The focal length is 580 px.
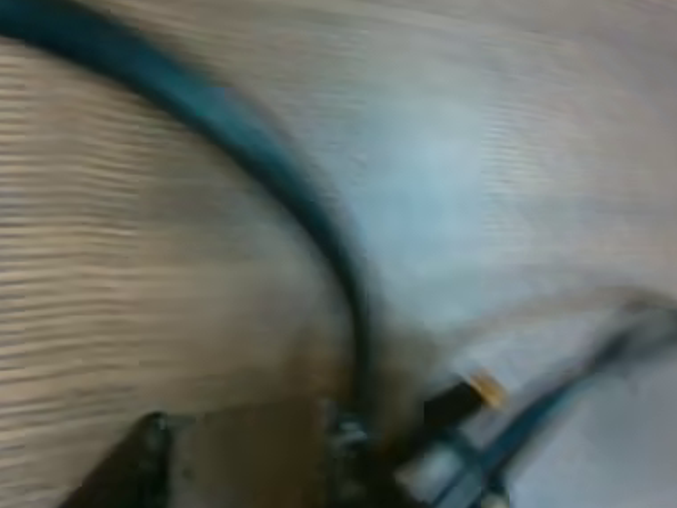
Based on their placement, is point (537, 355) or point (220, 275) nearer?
point (220, 275)

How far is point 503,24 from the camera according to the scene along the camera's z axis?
0.611 feet

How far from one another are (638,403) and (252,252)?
0.22 meters

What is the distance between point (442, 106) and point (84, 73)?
0.346ft

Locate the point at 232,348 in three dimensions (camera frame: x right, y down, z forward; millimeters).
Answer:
(-29, 26, 156)

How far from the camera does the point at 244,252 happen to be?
0.15 metres

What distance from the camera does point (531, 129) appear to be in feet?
0.67

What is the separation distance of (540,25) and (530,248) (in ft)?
0.25

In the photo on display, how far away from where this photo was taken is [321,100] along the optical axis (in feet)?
0.51

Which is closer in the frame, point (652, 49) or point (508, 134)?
point (508, 134)

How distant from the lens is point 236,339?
0.16 m

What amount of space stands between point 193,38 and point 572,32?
137 mm

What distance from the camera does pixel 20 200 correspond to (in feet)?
0.38

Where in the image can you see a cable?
(271, 168)

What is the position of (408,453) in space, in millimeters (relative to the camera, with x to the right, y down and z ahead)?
(23, 69, 206)

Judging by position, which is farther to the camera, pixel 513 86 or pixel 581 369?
pixel 581 369

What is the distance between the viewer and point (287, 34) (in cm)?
14.5

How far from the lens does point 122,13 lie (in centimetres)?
12.0
